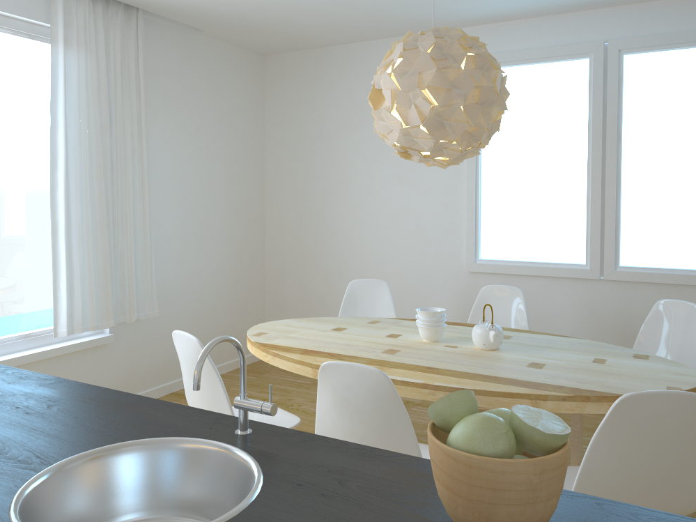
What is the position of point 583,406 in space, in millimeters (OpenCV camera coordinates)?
(852, 525, 2266)

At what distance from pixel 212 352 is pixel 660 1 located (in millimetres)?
4067

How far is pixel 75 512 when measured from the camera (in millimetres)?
1159

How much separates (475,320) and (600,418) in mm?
1107

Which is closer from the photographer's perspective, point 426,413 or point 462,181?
point 426,413

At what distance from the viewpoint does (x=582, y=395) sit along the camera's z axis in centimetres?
226

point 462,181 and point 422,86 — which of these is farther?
point 462,181

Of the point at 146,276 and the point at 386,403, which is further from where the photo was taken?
the point at 146,276

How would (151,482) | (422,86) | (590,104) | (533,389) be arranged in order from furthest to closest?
1. (590,104)
2. (422,86)
3. (533,389)
4. (151,482)

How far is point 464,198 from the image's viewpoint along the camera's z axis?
459 cm

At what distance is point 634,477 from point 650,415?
20cm

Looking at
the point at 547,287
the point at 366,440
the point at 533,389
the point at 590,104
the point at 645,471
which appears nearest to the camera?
the point at 645,471

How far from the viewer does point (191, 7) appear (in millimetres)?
3995

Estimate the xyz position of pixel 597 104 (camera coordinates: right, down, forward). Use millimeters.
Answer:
(1655, -1040, 4036)

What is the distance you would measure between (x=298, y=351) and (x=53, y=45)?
237 cm

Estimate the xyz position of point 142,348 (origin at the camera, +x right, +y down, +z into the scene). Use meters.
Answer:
(-1.44, 0.61, 4.37)

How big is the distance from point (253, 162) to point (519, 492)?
4.75 m

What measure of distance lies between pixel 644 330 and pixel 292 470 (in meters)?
2.85

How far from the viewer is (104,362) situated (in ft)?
13.4

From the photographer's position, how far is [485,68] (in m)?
2.61

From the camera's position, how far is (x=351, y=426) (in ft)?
6.91

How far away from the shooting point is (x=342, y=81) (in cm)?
501

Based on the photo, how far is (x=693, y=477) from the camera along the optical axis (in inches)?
72.9
